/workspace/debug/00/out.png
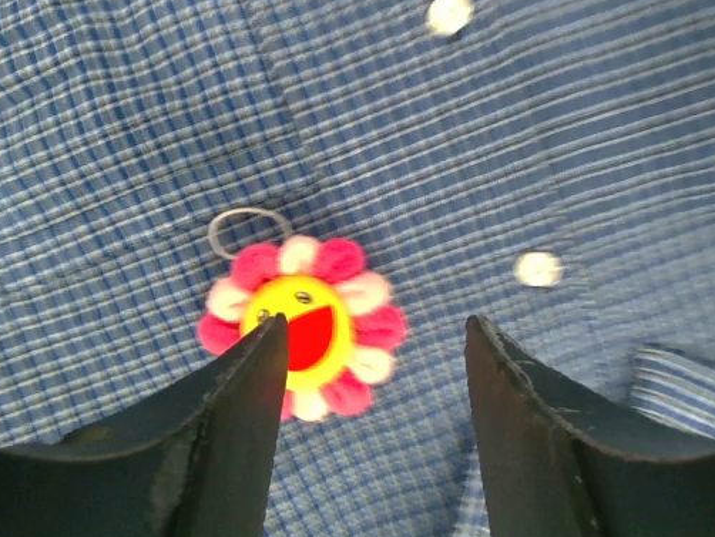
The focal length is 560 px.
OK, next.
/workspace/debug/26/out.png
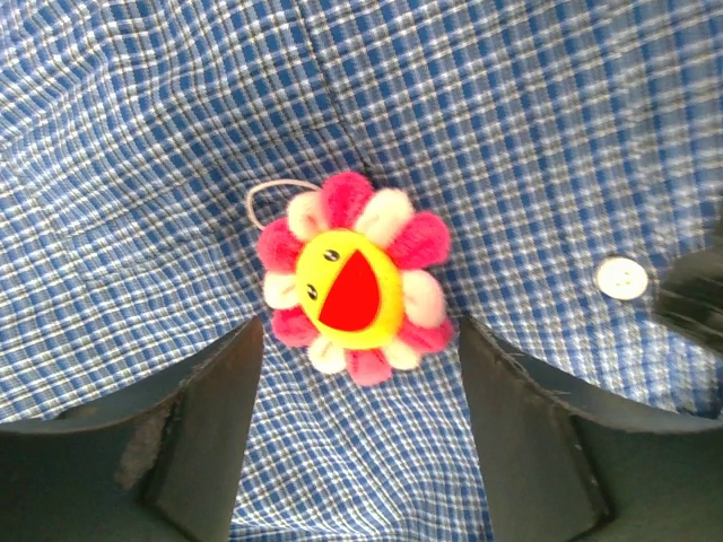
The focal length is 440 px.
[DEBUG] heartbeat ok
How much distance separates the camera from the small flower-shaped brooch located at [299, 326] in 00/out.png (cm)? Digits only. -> 17.7
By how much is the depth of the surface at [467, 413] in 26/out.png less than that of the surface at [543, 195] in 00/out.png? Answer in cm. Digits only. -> 3.6
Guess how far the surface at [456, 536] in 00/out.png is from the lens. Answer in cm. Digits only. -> 18.8
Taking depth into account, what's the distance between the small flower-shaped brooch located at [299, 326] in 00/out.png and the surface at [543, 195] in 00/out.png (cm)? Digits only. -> 9.2
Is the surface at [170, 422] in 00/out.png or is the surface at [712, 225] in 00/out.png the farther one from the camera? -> surface at [712, 225] in 00/out.png
